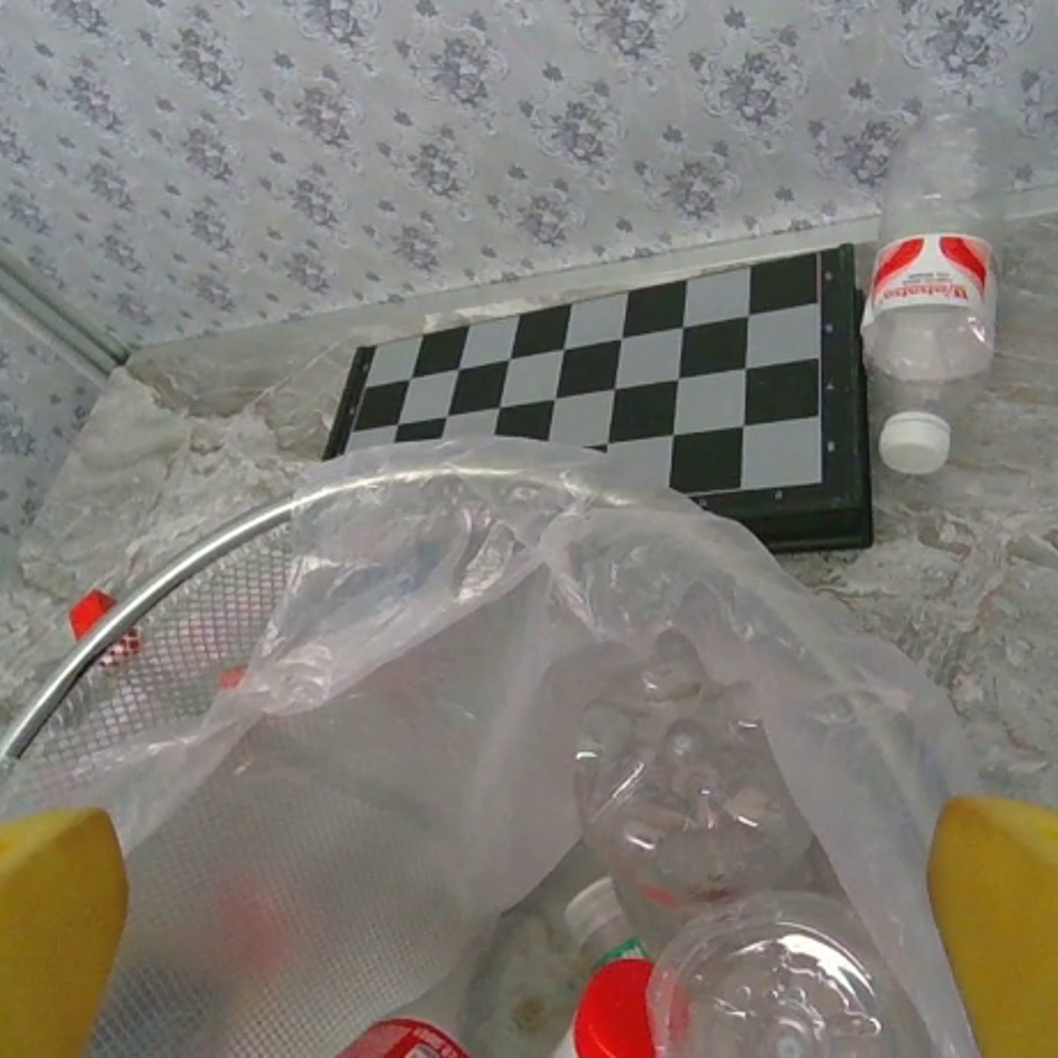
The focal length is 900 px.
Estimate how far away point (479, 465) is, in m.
0.22
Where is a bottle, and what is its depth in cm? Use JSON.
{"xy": [932, 293], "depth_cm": 45.0}
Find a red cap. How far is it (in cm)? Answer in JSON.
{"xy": [619, 1017], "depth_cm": 23.7}
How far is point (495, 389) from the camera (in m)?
0.59
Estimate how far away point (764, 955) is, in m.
0.19
